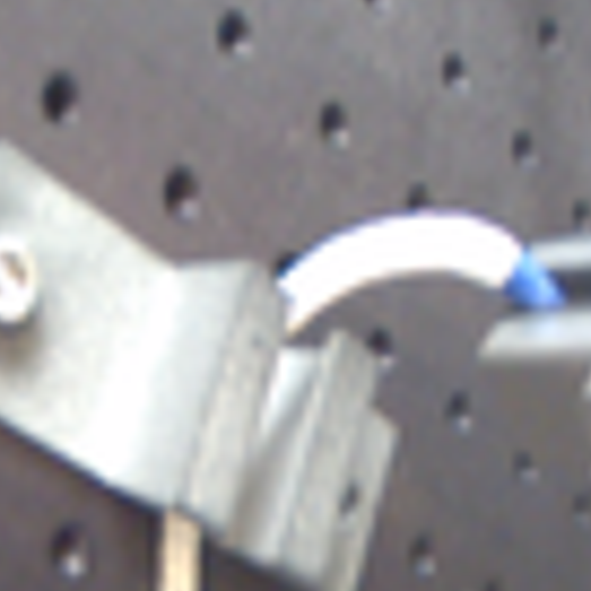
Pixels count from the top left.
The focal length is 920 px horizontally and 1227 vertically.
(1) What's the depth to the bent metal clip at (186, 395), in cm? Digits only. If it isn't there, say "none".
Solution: 13.1
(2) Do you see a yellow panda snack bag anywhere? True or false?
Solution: false
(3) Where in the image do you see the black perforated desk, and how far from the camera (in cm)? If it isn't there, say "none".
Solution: (30, 47), 14.0 cm
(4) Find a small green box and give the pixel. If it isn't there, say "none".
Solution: none
